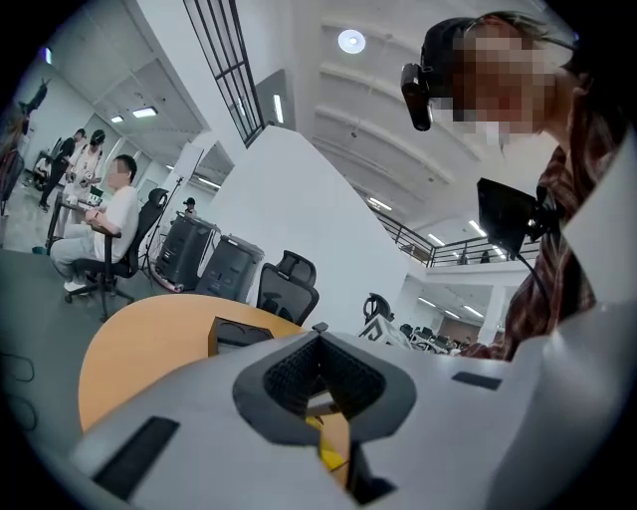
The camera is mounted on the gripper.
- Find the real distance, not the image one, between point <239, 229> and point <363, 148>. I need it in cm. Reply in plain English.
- In the real scene, point <239, 229> and point <363, 148> are separated by 541 centimeters, point to point.
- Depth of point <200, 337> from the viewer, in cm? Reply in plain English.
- The camera sees point <200, 337> at a depth of 40 centimeters.
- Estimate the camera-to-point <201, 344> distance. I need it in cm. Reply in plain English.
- From the viewpoint of this photo, point <201, 344> is 37 centimeters away.
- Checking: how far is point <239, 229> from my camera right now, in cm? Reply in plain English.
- Point <239, 229> has a depth from the camera of 255 centimeters.
